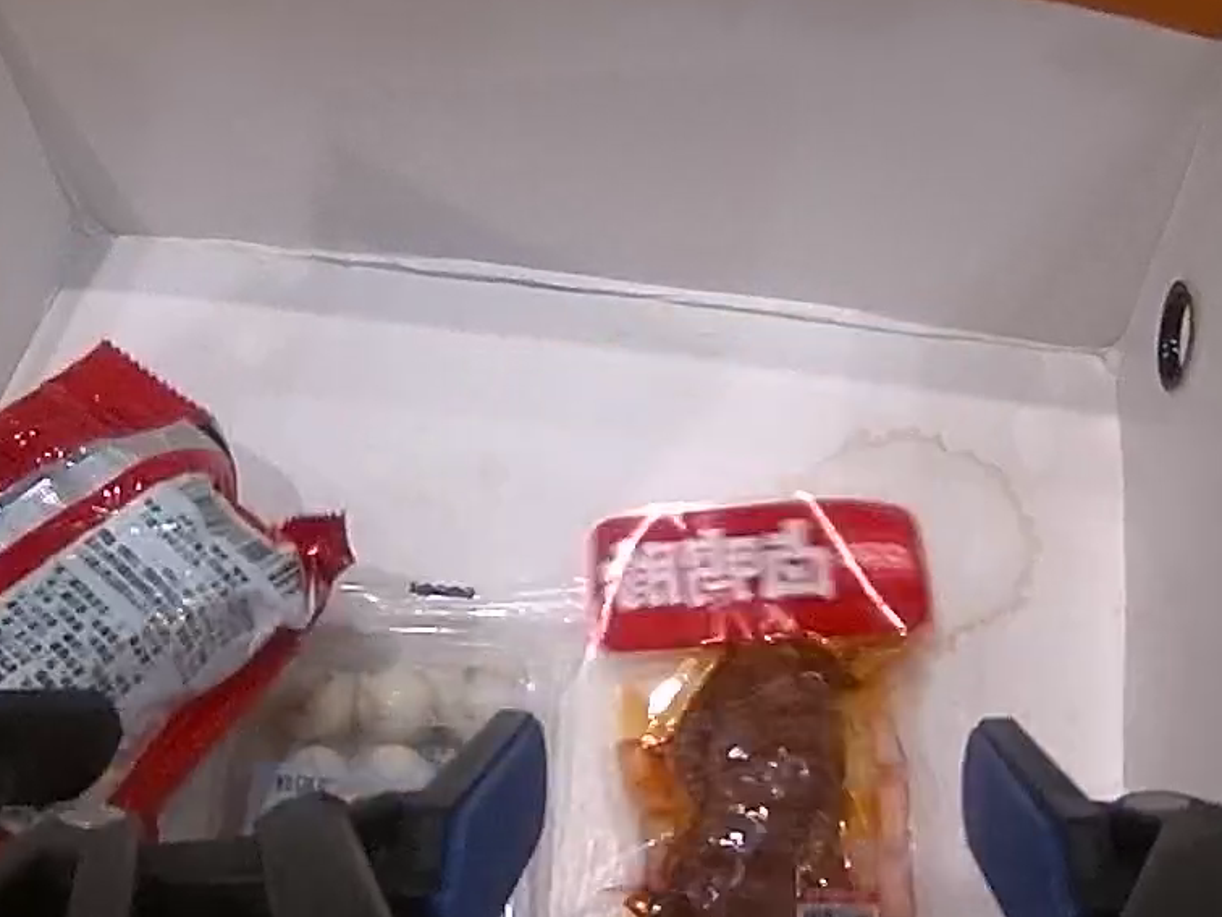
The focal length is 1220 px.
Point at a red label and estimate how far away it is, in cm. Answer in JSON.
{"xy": [799, 565], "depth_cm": 23.5}
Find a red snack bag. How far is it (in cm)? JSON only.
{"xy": [71, 542], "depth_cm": 17.2}
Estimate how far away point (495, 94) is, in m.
0.245
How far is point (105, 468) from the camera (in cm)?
18.3
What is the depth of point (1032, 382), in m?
0.282
